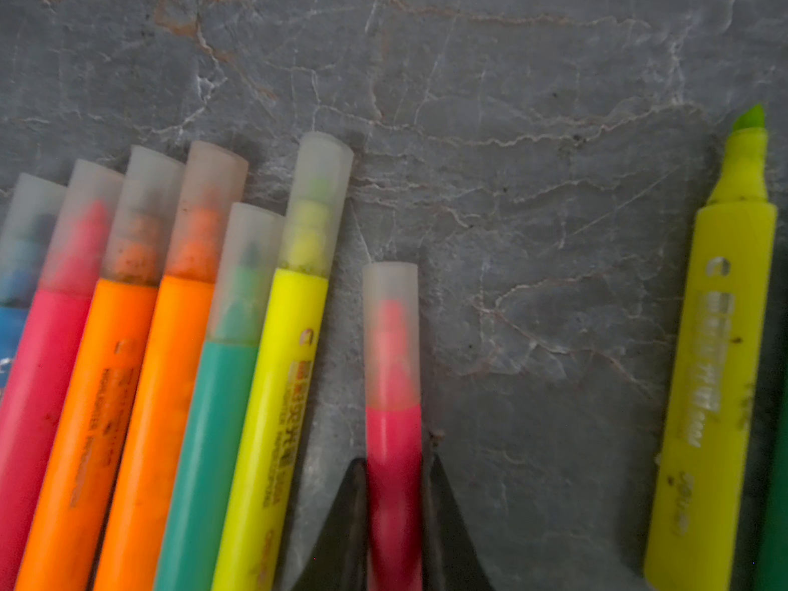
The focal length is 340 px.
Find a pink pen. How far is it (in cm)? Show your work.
Location: (392, 361)
Opposite edges: (366, 430), (421, 429)
Span in pixels = sqrt((421 - 366)^2 + (430 - 429)^2) = 55 px
Real span ≈ 1.4 cm
Depth = focal length * real span / span in pixels = 340 * 1.4 / 55 = 8.7 cm
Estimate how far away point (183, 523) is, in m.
0.09
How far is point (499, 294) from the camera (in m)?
0.10
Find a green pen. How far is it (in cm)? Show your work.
Location: (252, 240)
Opposite edges: (192, 398), (245, 409)
Span in pixels = sqrt((245 - 192)^2 + (409 - 398)^2) = 54 px
Real span ≈ 1.4 cm
Depth = focal length * real span / span in pixels = 340 * 1.4 / 54 = 8.8 cm
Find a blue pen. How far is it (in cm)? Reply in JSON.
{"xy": [1, 324], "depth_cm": 9.5}
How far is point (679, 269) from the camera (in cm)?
9.6
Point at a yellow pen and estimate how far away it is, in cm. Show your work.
Location: (322, 172)
Opposite edges: (256, 362), (311, 373)
Span in pixels = sqrt((311 - 256)^2 + (373 - 362)^2) = 56 px
Real span ≈ 1.4 cm
Depth = focal length * real span / span in pixels = 340 * 1.4 / 56 = 8.5 cm
